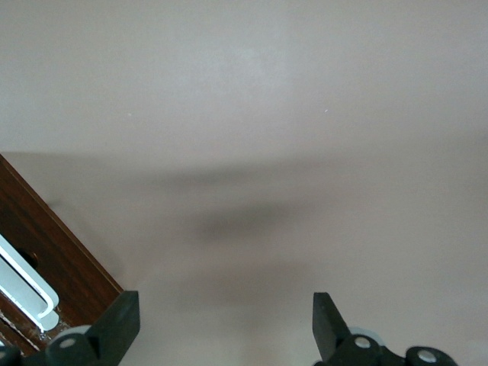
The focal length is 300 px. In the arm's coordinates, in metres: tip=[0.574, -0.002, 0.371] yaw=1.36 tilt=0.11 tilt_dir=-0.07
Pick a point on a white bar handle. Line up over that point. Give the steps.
White bar handle: pixel (27, 286)
Spot straight below the gripper: (234, 158)
Offset right in the image ≈ -0.282 m
Offset up in the image ≈ -0.142 m
Image right, in the arm's axes = (cos(yaw), sin(yaw)) = (cos(1.36), sin(1.36)) = (0.209, 0.978)
Image up, in the arm's axes = (-sin(yaw), cos(yaw)) = (-0.978, 0.209)
Move = offset right × image right + offset up × image up = -0.282 × (0.209, 0.978) + (-0.142) × (-0.978, 0.209) = (0.080, -0.305) m
Goal = tip + move = (0.574, -0.002) + (0.080, -0.305) = (0.654, -0.307) m
Length of the move = √(0.080² + (-0.305)²) = 0.315 m
Lined up before the move (within 0.02 m)? 0.315 ≥ 0.02, so no
